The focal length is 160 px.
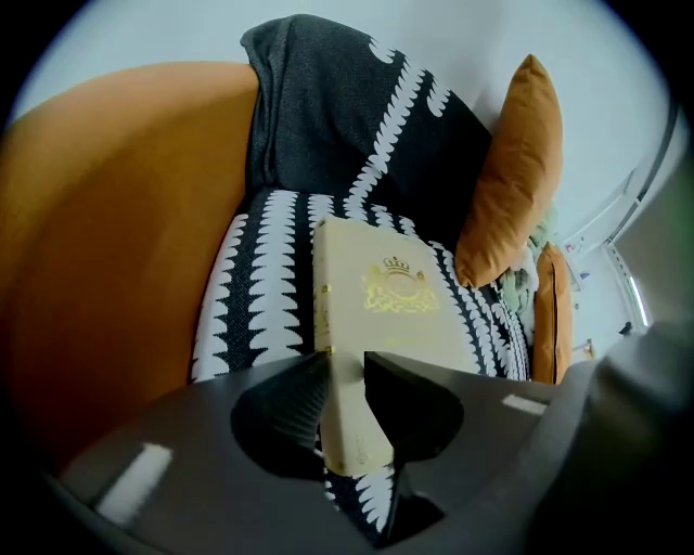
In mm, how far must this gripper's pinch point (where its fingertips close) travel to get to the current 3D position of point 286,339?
77

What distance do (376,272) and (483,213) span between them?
0.303 metres

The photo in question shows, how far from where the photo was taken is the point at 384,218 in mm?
329

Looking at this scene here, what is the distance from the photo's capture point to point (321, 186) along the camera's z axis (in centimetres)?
28.1

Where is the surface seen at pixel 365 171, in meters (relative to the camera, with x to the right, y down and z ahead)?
(0.036, -0.195, 0.278)

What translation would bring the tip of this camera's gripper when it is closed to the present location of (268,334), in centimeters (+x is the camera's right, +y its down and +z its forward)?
(-8.4, 0.5, 3.4)

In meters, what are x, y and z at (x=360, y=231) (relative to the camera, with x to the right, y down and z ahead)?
(0.014, -0.045, 0.165)

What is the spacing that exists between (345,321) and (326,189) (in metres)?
0.259

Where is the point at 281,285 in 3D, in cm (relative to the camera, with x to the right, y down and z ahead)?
(-7.3, 1.2, 17.4)

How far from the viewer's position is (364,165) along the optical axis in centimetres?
26.7

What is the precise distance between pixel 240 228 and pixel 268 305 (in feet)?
0.402

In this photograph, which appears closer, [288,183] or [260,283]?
[260,283]

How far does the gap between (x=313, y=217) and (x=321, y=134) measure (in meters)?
0.136

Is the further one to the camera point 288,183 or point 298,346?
point 288,183

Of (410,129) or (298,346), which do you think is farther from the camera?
(410,129)

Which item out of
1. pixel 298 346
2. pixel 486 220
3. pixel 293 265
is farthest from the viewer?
pixel 486 220

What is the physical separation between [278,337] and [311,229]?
156 mm

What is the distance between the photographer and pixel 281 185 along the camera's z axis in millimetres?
259

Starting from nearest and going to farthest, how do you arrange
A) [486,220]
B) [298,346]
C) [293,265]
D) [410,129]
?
[298,346]
[293,265]
[410,129]
[486,220]

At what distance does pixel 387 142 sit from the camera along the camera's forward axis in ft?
0.783

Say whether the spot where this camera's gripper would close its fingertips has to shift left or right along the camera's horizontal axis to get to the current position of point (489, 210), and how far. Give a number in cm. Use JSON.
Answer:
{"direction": "right", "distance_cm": 27.6}

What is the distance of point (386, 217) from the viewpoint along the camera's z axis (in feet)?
1.091

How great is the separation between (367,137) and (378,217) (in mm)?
153

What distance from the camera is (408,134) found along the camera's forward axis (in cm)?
23.2

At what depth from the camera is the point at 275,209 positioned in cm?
23.3

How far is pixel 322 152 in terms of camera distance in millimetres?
232
